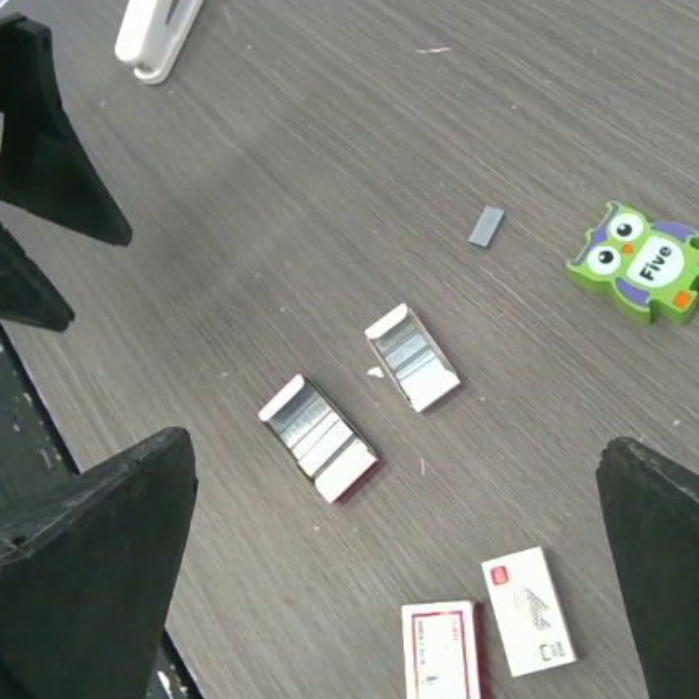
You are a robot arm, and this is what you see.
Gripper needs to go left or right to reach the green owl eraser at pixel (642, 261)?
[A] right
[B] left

A

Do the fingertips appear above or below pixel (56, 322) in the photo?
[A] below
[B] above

A

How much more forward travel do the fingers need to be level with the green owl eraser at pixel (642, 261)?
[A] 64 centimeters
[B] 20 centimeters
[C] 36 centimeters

B

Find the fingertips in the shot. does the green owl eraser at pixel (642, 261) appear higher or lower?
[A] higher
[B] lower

A

